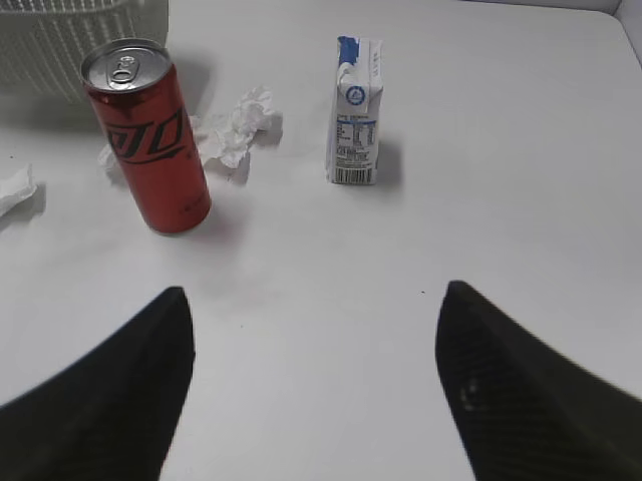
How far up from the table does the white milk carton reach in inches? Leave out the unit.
4.1
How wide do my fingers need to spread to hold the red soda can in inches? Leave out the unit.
2.1
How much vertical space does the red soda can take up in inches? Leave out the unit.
5.4
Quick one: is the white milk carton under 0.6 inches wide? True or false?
False.
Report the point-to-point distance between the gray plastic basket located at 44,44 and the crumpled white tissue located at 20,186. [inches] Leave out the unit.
4.5
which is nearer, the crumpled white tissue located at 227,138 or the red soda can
red soda can
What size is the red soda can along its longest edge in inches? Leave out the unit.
5.7
